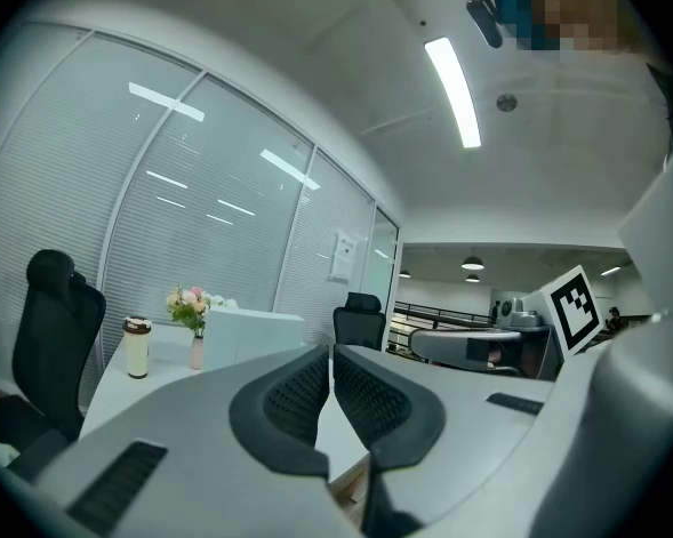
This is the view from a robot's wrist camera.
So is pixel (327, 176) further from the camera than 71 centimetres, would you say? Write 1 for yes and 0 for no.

1

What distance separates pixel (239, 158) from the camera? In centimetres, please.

95.1 centimetres

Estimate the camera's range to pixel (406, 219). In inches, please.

120.5 inches

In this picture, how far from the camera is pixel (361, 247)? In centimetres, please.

208.3 centimetres

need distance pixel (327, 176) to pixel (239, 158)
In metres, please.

0.873 metres

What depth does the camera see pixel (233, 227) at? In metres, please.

0.999 metres

